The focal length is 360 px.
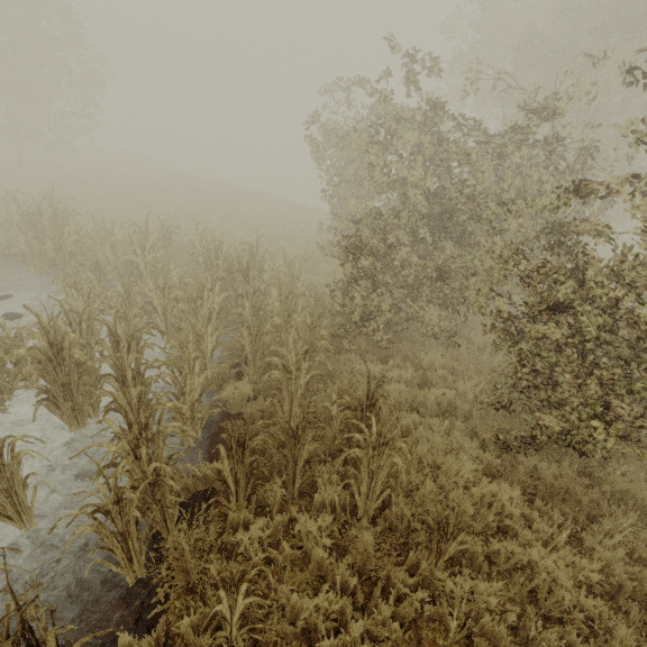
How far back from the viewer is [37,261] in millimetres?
10158

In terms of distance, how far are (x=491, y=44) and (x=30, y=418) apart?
24.0m

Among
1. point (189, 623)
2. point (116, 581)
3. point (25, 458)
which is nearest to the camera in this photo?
point (189, 623)

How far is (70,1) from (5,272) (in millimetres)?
19759

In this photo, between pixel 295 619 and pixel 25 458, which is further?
pixel 25 458

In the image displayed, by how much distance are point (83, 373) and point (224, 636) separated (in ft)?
13.3

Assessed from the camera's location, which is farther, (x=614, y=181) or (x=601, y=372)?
(x=601, y=372)

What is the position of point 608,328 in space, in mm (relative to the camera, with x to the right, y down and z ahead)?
(3369, 47, 4164)

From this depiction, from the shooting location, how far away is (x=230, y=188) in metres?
25.8

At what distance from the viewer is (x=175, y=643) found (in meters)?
3.48

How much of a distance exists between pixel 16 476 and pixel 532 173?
29.3ft

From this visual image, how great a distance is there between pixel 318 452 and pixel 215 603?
2.03 metres

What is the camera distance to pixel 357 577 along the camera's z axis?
3.76 meters

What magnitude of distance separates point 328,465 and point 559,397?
3470 millimetres

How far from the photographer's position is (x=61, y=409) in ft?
18.2

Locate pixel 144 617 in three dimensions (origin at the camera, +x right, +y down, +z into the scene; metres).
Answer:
(-1.73, 2.84, 3.66)

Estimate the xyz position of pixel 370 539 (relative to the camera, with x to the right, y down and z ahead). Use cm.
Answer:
(50, 225, 385)

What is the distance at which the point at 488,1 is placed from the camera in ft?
50.9

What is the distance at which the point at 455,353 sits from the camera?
8082 mm

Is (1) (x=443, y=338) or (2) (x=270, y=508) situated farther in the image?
(1) (x=443, y=338)

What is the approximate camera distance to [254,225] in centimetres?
1591

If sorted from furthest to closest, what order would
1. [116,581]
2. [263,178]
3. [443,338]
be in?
[263,178]
[443,338]
[116,581]

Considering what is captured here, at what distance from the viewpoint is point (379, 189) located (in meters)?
7.60
